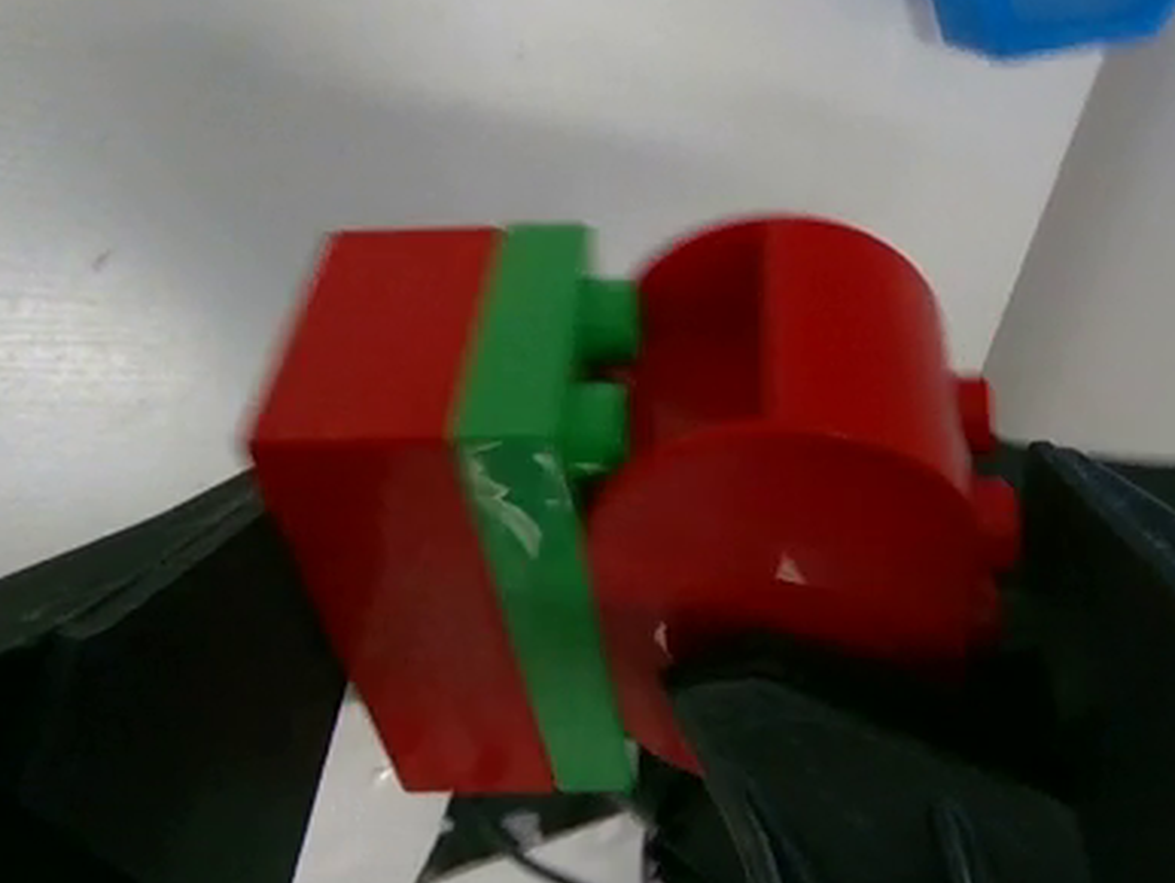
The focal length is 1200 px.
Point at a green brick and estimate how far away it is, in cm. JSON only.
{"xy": [540, 430], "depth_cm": 10.4}
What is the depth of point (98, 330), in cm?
35.1
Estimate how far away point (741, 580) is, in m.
0.116
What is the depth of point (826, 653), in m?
0.122
